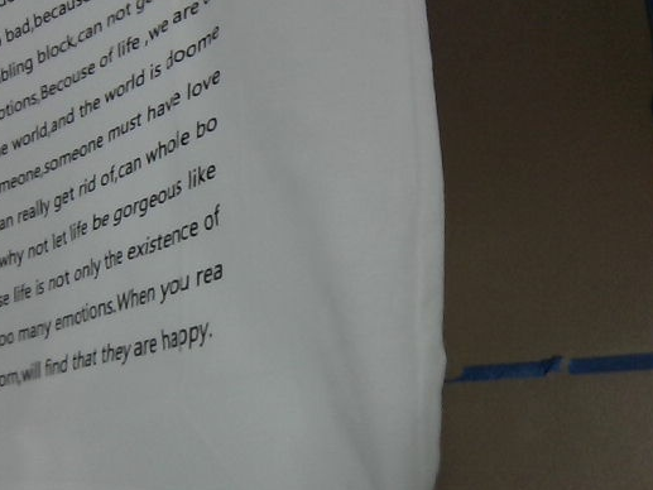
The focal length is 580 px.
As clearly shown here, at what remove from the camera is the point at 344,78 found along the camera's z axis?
0.205 metres

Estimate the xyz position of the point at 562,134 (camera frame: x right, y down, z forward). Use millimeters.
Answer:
(124, -58, 301)

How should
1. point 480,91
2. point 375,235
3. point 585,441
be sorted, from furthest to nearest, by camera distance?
1. point 585,441
2. point 480,91
3. point 375,235

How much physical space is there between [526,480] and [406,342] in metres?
0.231

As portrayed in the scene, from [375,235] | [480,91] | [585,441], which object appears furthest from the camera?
[585,441]

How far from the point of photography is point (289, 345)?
0.700 ft

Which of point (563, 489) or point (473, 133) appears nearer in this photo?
point (473, 133)

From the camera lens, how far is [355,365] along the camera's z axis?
7.24 inches

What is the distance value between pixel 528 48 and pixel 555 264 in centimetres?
11.6

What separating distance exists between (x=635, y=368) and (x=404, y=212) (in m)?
0.211

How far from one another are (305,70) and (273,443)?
137 mm

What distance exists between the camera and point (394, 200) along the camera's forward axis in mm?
190

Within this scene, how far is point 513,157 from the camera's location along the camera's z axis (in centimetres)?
31.0

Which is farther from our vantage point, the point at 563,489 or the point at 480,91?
the point at 563,489

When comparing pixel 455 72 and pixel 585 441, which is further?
pixel 585 441

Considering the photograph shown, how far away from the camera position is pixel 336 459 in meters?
0.192

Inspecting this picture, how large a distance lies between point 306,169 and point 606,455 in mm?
261

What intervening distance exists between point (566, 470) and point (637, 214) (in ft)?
0.520

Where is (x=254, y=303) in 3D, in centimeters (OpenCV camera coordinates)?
(-2.8, 2.3, 22.6)

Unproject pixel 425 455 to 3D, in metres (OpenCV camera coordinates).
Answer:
(0.028, 0.061, 0.168)

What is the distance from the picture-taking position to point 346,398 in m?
0.187

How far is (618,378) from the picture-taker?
323mm

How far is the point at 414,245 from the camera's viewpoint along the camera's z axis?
0.610 ft
